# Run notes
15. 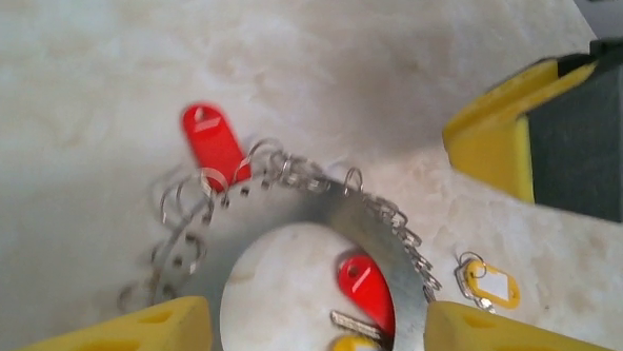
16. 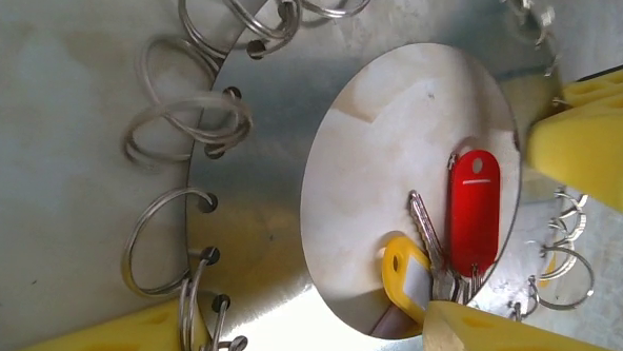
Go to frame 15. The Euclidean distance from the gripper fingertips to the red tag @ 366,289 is 0.121 m.
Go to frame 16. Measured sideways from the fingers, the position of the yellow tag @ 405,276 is 0.029 m to the right.
